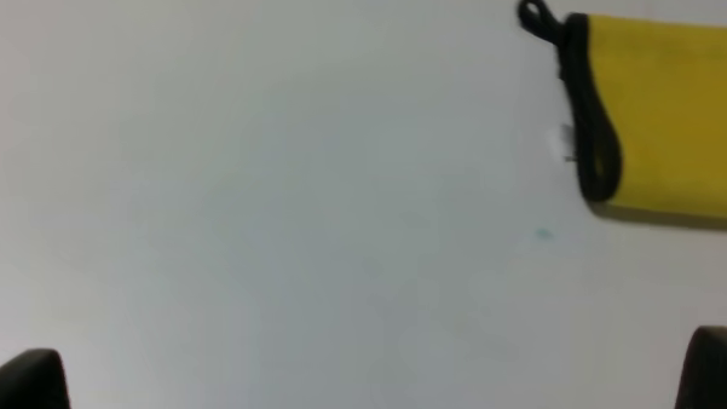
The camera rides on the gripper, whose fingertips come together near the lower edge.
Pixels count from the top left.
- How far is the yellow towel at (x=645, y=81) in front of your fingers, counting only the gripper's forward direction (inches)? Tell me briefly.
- Around 13.3 inches forward.
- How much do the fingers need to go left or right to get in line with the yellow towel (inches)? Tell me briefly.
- Roughly 7.0 inches to the right.
